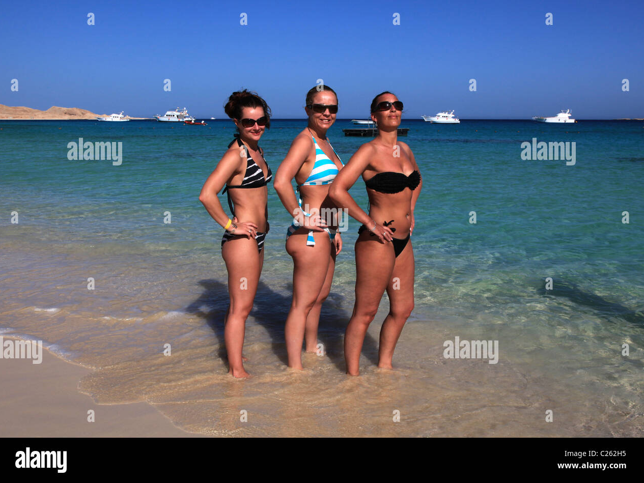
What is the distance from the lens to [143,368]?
4.59m

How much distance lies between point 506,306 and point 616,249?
4.26 meters

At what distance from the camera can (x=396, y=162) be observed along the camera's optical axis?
3867 millimetres

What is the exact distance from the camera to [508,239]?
33.3 feet

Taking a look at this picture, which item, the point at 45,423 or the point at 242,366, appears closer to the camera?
the point at 45,423

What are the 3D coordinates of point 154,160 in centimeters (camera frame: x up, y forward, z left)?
(482, 2951, 996)

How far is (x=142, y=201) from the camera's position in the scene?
1453 centimetres

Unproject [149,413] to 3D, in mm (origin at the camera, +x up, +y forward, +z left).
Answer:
(-1309, 3774, 1309)

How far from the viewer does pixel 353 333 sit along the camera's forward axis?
13.8 ft

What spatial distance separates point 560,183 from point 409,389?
55.8ft

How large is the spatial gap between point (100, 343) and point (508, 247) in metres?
7.48

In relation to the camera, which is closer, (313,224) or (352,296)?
(313,224)

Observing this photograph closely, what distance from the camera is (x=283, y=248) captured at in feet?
31.0

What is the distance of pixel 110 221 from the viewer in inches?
454

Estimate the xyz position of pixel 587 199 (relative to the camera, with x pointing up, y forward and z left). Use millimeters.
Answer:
(1286, 15130, -8087)

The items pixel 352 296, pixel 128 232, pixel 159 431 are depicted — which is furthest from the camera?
pixel 128 232

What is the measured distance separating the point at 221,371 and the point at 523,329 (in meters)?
3.51

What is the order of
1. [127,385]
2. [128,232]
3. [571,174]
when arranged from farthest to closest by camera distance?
[571,174], [128,232], [127,385]

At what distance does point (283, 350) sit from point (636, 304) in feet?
15.7

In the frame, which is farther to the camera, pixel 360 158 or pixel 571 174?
pixel 571 174

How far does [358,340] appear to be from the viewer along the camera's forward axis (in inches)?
167

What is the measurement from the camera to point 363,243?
3.91 m

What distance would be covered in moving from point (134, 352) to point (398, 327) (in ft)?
8.60
